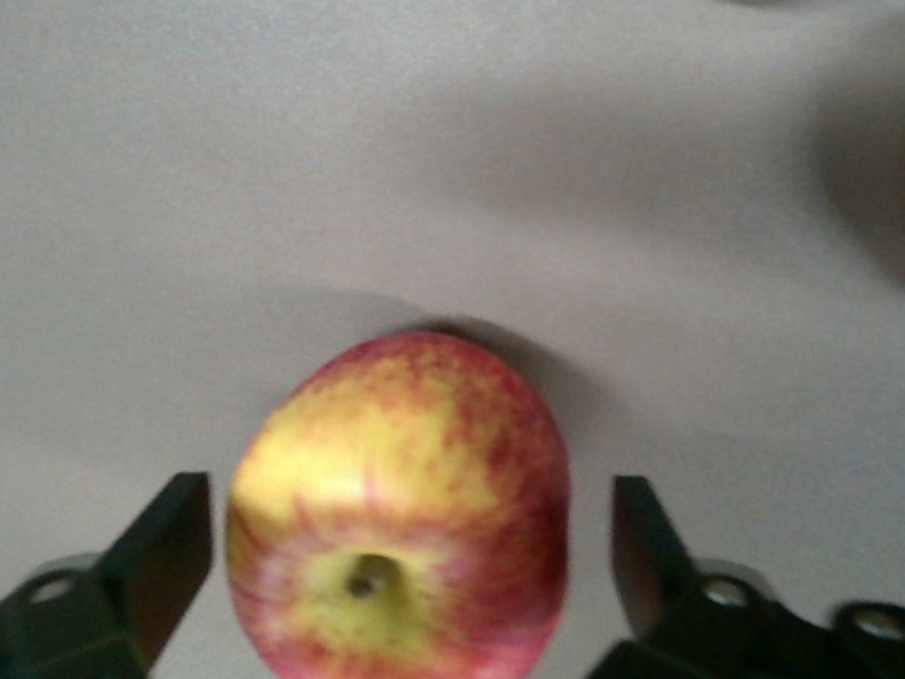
Query: Do you know how far the fingertips are from the red apple located at (400, 499), in millimeters? Tell me briefly.
Result: I'd put it at 44 millimeters.
